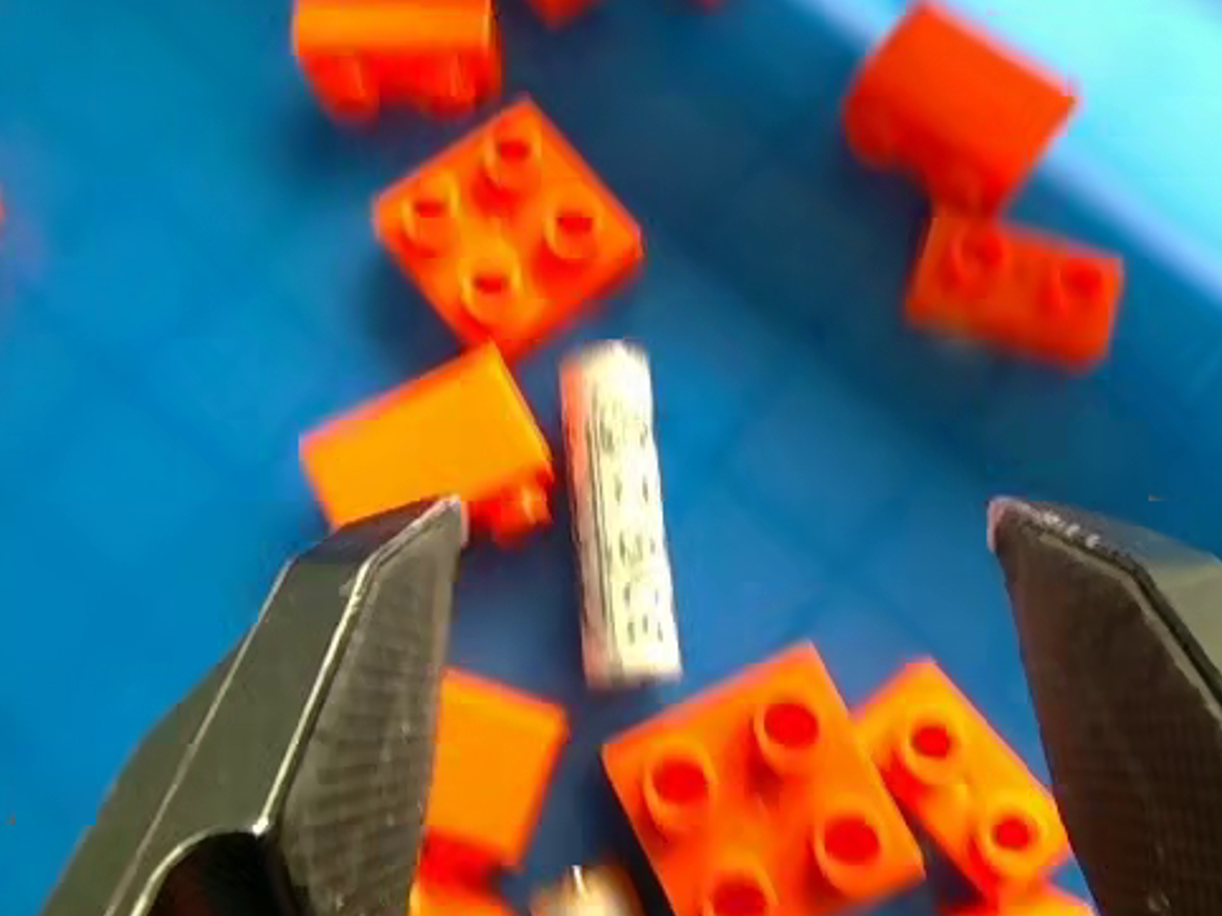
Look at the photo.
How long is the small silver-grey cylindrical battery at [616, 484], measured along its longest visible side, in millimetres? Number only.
50
